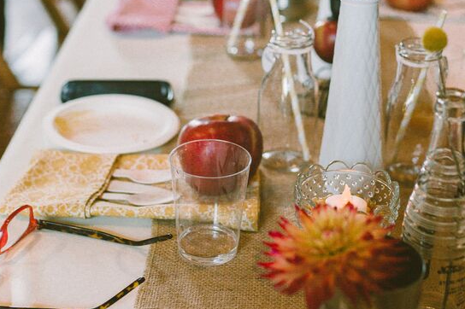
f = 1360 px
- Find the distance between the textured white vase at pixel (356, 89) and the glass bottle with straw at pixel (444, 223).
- About 0.20 m.
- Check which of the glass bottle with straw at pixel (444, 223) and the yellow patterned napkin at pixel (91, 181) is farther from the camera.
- The yellow patterned napkin.
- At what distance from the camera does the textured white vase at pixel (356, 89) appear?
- About 1.30 m.
